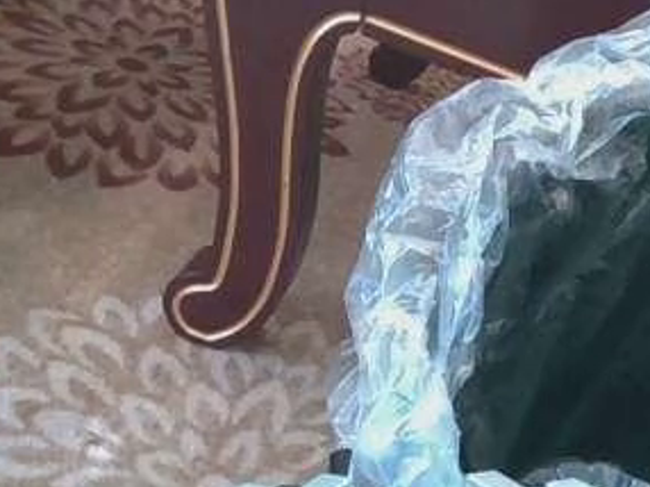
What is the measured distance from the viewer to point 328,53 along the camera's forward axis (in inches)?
24.67

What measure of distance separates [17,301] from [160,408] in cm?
15.9

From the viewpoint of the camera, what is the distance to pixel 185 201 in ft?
3.079

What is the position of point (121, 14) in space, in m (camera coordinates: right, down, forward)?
(-0.288, -0.324, 1.281)

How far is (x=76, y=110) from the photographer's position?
40.36 inches

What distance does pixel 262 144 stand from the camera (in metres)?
0.666

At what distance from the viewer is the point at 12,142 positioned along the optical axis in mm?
934

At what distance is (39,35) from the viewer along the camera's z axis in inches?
45.40

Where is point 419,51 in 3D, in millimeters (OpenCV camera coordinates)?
(62, -127, 593)

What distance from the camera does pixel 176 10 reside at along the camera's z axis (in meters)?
1.348

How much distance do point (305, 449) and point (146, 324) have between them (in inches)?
7.00

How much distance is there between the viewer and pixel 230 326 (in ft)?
2.459

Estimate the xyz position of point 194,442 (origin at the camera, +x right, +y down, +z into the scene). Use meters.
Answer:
(-0.098, 0.150, 0.673)

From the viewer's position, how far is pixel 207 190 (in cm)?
96.8
